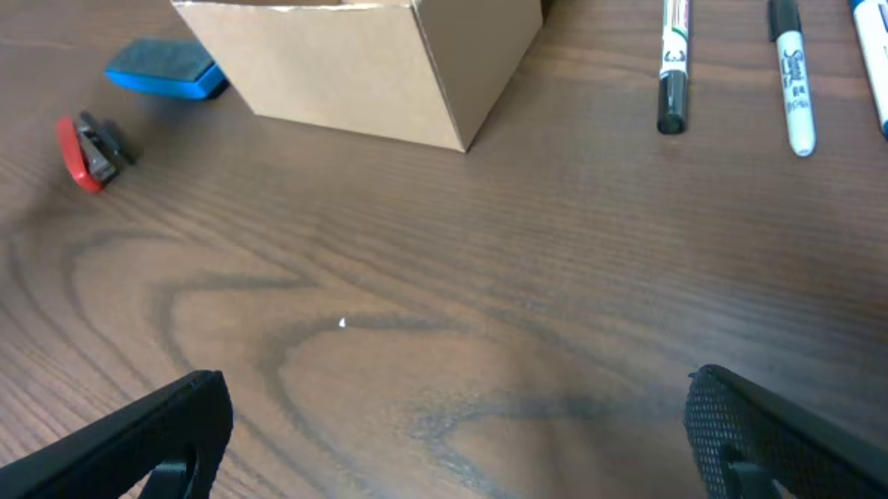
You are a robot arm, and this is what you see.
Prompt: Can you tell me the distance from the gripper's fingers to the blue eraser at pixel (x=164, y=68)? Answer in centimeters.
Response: 45.0

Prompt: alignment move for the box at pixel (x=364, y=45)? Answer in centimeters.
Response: 4.6 left / 5.2 up

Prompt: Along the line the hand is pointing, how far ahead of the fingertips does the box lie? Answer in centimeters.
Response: 19.1

